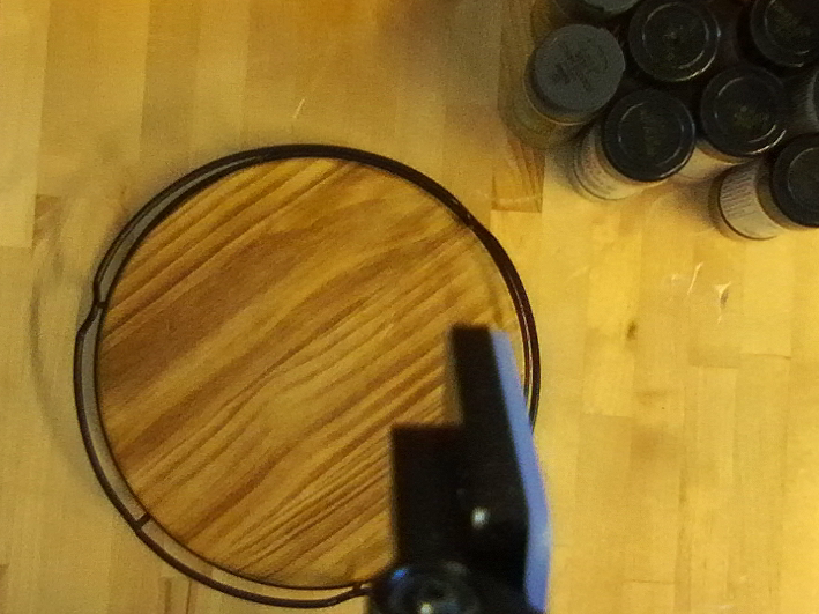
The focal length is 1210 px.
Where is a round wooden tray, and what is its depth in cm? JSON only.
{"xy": [289, 279], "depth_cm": 64.8}
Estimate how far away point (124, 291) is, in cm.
65.1
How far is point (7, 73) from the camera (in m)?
0.679
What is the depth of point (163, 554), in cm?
64.8
